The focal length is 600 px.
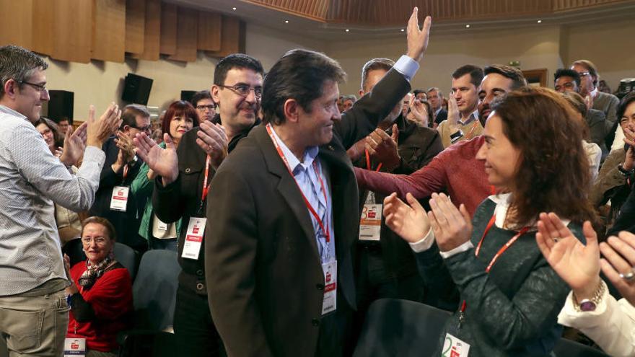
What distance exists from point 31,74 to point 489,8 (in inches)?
332

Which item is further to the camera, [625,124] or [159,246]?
[159,246]

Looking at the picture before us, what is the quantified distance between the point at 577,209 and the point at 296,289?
73 cm

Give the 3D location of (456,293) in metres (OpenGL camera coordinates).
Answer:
(0.42, -0.35, -1.83)

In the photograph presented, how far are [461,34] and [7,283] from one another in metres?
9.42

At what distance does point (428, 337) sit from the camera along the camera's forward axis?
1885 millimetres

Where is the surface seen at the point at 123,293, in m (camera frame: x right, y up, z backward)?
(-1.02, -0.60, -3.17)

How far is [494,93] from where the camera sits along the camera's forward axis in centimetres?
265

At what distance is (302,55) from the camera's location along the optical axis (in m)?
1.69

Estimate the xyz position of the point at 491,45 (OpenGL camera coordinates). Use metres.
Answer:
(2.94, 2.25, -10.15)

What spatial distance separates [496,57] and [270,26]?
3.88 m

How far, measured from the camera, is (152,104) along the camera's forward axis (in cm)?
927

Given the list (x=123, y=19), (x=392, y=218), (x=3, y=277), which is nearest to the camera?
(x=392, y=218)

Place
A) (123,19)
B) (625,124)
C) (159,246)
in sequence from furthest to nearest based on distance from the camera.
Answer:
(123,19) > (159,246) > (625,124)

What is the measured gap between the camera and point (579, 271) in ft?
4.06

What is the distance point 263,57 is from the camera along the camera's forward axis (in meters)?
10.4

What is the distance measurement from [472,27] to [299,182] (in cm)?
916

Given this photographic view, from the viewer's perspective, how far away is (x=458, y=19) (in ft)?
31.9

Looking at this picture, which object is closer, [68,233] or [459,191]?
[459,191]

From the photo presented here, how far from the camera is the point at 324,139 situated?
5.65 feet

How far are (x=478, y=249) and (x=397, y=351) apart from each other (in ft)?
1.85

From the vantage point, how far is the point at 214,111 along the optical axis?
14.2 ft
